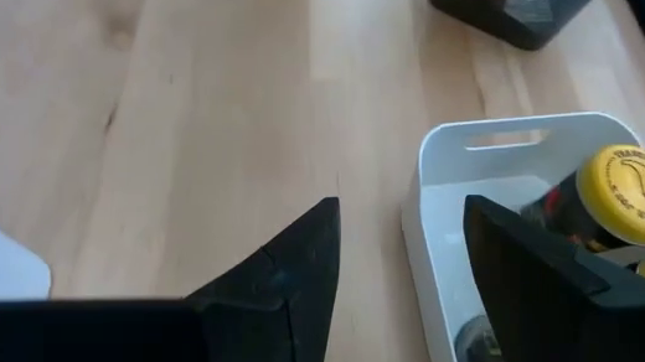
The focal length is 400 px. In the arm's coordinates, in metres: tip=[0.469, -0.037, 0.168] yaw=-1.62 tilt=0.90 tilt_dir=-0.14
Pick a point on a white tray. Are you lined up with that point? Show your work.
White tray: at (511, 174)
Going straight down, the gripper lands at: (347, 314)
Error right in the picture: about 0.119 m
Error up in the picture: about 0.099 m
Picture right, in the arm's axes = (cos(yaw), sin(yaw)) = (cos(-1.62), sin(-1.62)) = (-0.049, -0.999)
Picture up, in the arm's axes = (-sin(yaw), cos(yaw)) = (0.999, -0.049)
Move = error right * picture right + error up * picture up = 0.119 * (-0.049, -0.999) + 0.099 * (0.999, -0.049) = (0.093, -0.124) m
Goal = tip + move = (0.469, -0.037) + (0.093, -0.124) = (0.562, -0.161) m
Length of the move = sqrt(0.093^2 + (-0.124)^2) = 0.155 m
Lined up (within 0.02 m)? 0.155 >= 0.02, so no
